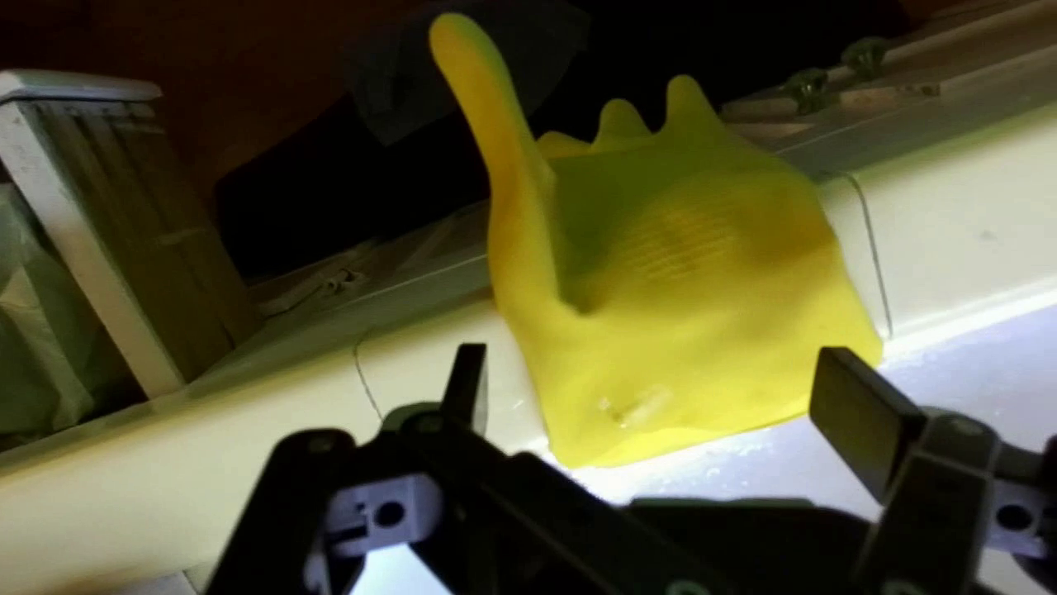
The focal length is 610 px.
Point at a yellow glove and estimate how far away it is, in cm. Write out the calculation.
Location: (702, 330)
Edge pixels: (489, 265), (777, 157)
Apparent span = sqrt((777 - 489)^2 + (265 - 157)^2) = 308 px
True span ≈ 9.3 cm
Depth = focal length * true span / apparent span = 610 * 9.3 / 308 = 18.4 cm
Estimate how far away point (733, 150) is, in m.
0.199
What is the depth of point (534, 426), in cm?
18.9
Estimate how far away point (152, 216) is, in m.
0.333
